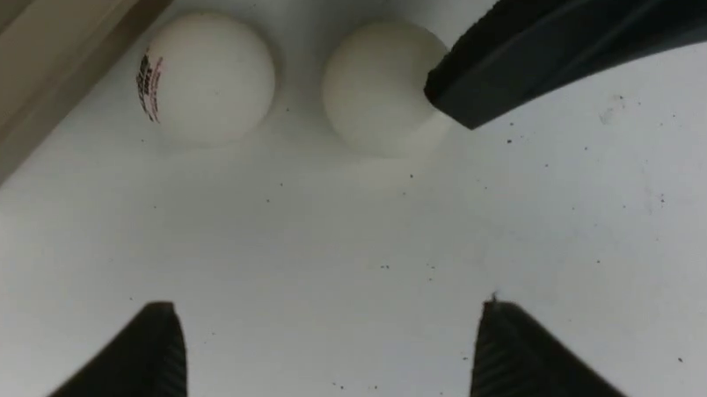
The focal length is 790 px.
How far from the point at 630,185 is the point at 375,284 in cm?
8.8

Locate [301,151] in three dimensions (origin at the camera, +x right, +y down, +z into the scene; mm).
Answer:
(-17, -15, 250)

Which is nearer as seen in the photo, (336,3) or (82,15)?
(82,15)

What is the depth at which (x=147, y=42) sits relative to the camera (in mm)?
255

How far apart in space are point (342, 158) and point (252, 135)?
2.9 cm

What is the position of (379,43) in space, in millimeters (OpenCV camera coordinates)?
(7, -44, 226)

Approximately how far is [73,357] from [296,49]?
117mm

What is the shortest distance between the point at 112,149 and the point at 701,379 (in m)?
0.190

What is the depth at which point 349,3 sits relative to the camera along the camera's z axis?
0.871 ft

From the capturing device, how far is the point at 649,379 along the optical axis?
0.242 m

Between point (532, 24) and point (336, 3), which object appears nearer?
point (532, 24)

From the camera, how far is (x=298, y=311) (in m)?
0.237

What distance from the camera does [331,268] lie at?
0.241 m

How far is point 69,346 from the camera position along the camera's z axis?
9.02 inches

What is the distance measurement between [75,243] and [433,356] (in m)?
0.112

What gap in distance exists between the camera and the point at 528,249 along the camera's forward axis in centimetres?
24.9

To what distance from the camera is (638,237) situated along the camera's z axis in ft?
0.830

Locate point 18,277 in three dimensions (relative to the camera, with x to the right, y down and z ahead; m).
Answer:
(-0.099, 0.023, 0.233)

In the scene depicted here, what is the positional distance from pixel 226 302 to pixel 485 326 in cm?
13.5

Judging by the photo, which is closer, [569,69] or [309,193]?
[569,69]

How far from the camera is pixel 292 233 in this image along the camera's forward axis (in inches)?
9.56
